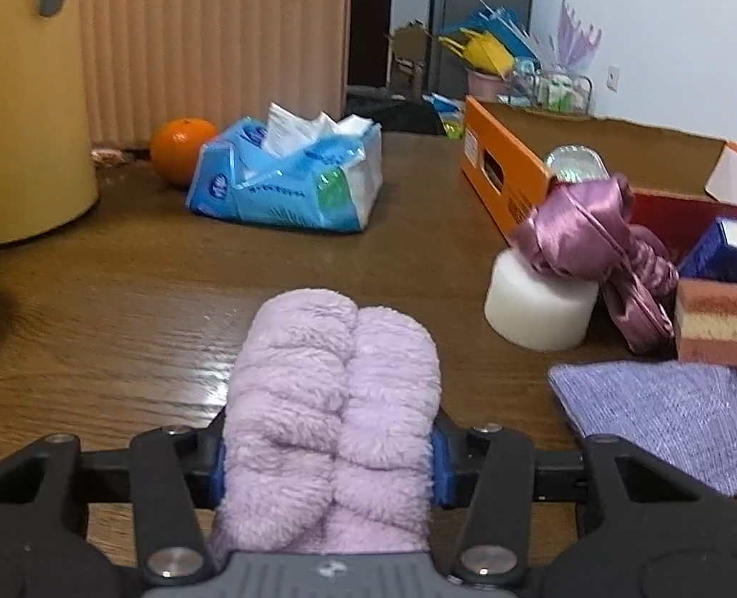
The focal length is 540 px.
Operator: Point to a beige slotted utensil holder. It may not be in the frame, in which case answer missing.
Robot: missing
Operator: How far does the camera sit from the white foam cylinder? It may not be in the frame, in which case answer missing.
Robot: 26.4 cm
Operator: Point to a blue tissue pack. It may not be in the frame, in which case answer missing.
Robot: (290,171)
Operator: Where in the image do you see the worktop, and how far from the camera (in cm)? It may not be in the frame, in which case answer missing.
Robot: (135,298), 28.7 cm
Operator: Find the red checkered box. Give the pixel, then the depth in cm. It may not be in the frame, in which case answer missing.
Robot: missing
